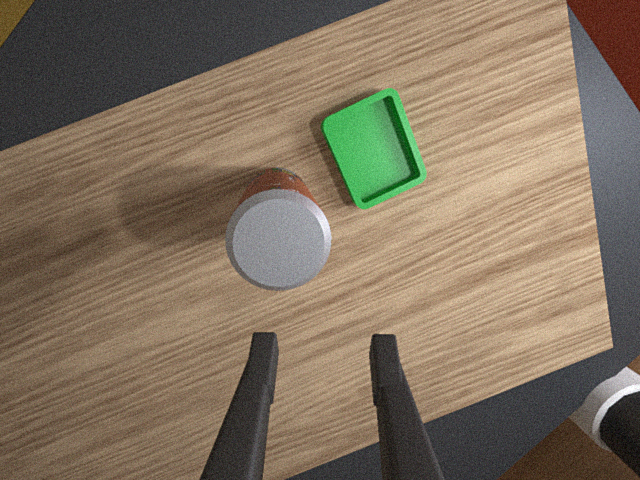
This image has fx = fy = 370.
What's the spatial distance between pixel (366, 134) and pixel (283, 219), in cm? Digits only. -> 15
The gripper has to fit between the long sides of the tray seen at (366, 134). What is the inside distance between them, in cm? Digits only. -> 5
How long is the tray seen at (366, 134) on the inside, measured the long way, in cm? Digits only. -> 7
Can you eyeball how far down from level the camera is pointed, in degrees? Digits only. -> 73
